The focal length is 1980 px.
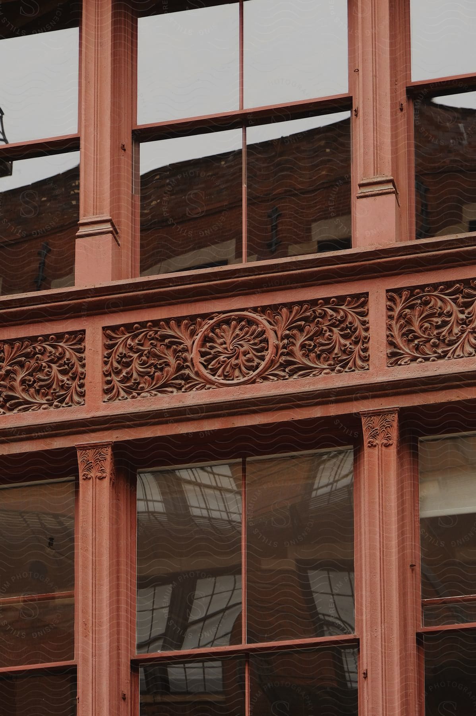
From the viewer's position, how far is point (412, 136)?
15961mm

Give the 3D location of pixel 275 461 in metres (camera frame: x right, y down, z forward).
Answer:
(0.29, 0.79, 15.23)

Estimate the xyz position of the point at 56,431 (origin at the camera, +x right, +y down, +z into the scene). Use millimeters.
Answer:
(-1421, 573, 15484)

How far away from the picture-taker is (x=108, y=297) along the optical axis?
15797 mm

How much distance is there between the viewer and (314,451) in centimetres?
1515

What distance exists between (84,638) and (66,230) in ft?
12.0

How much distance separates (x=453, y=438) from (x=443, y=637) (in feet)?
5.21

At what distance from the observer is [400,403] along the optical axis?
1481 centimetres

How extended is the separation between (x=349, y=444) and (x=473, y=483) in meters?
0.99

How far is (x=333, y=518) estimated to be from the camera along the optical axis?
14.9m

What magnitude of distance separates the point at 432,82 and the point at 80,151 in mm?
3015

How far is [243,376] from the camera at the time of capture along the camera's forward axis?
1530 cm

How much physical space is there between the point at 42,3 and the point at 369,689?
6.96m

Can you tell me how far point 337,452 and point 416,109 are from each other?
9.77ft

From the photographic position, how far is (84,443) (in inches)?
605

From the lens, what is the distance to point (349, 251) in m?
15.3

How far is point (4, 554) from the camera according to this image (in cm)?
1551

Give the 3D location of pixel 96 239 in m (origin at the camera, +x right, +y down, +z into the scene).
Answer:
(-1.15, -0.97, 16.12)
